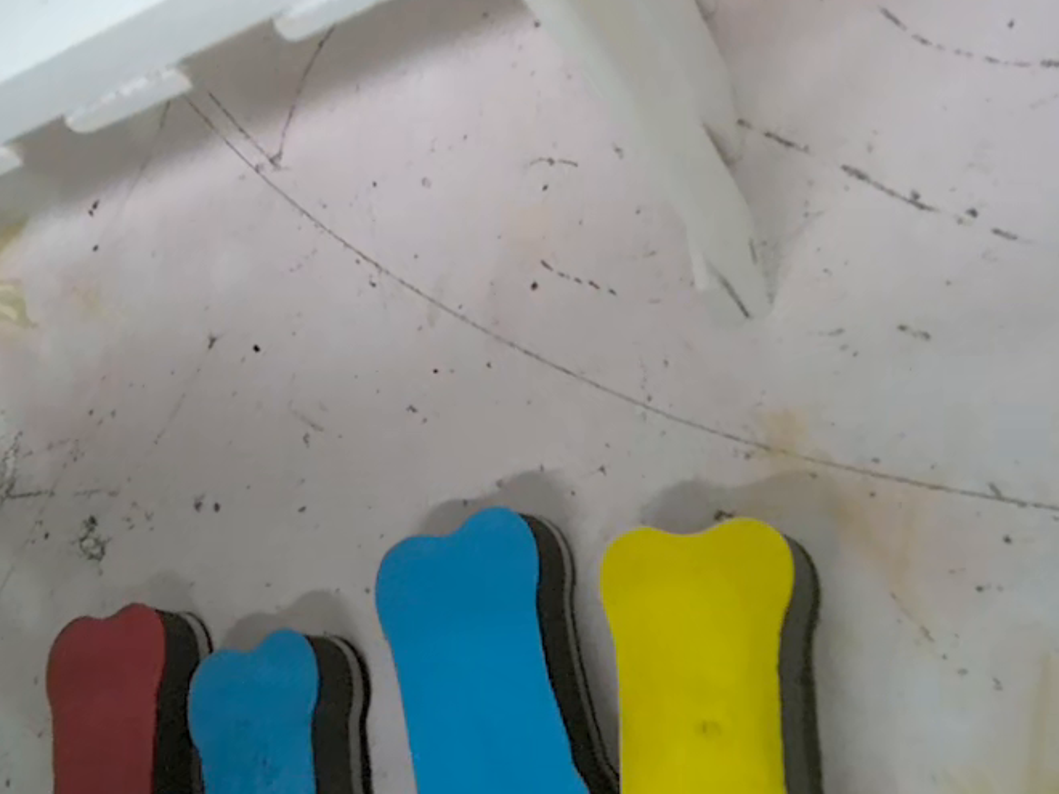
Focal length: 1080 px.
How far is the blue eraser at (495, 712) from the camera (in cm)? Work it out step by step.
Real size ≈ 3.7 cm
Edges: (408, 727), (589, 696)
Size in the image = √((589 − 408)² + (727 − 696)²) = 184 px
Distance = focal length × real size / size in the image = 1080 × 3.7 / 184 = 21.7 cm
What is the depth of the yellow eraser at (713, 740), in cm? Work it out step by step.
Real size ≈ 3.4 cm
Edges: (622, 748), (815, 732)
Size in the image = √((815 − 622)² + (748 − 732)²) = 194 px
Distance = focal length × real size / size in the image = 1080 × 3.4 / 194 = 18.9 cm
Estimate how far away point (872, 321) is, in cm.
21.7
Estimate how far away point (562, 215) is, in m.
0.258
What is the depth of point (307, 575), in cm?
26.6
